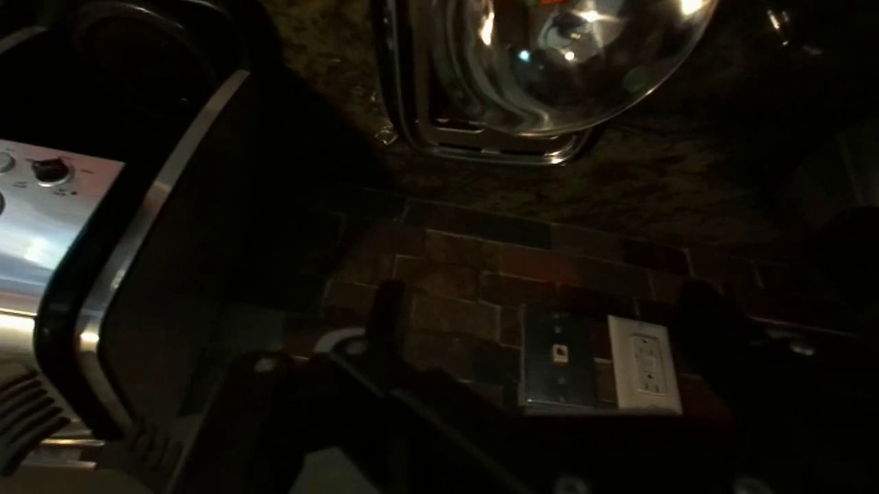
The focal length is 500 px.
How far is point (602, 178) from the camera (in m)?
0.61
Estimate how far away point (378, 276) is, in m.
0.58
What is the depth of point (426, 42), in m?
0.28
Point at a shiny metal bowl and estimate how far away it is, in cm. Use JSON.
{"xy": [547, 64], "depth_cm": 23.8}
